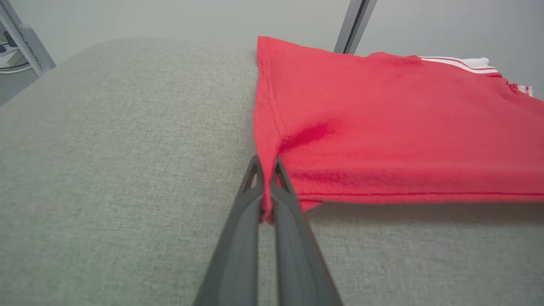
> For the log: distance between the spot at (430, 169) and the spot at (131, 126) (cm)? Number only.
25.1
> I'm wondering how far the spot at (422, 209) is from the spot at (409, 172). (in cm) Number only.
4.7
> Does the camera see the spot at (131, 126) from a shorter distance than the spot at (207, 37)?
Yes.
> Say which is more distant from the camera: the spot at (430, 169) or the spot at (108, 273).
spot at (430, 169)
